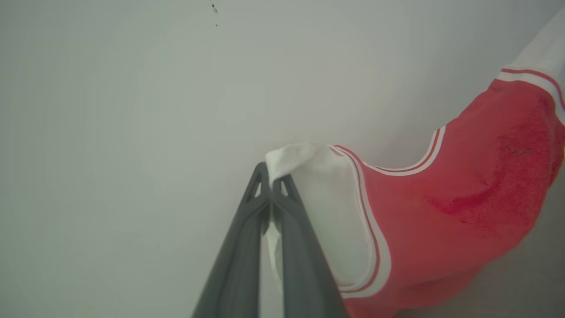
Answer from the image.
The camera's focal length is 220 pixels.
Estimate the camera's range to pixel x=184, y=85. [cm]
33.2 cm
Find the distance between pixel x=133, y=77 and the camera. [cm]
30.4 cm
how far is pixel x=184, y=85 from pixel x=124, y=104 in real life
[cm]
8.7 cm
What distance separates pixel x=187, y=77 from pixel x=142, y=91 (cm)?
6.7 cm
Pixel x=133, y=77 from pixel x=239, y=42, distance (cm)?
16.4 cm
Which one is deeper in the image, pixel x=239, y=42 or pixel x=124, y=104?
Pixel x=239, y=42
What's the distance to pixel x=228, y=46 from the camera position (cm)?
33.8 cm
